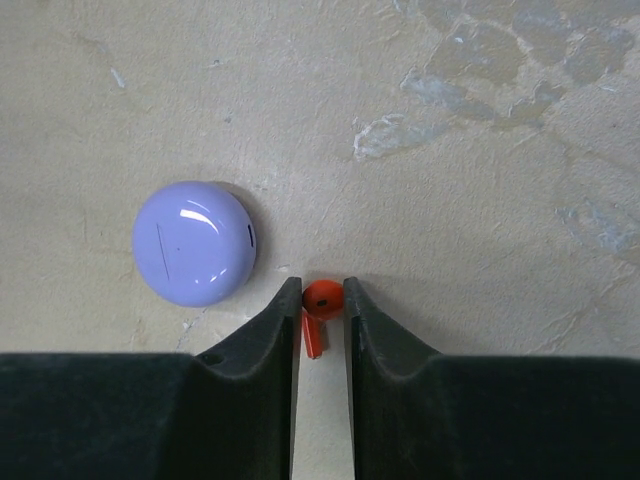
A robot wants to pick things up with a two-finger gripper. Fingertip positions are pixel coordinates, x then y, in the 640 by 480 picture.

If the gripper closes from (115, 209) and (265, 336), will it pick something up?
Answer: Yes

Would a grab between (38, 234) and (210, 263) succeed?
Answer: No

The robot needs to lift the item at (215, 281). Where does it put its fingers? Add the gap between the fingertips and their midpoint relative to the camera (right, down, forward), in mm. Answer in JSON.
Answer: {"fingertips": [[181, 154], [230, 324]], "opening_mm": 71, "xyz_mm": [-49, -2, 159]}

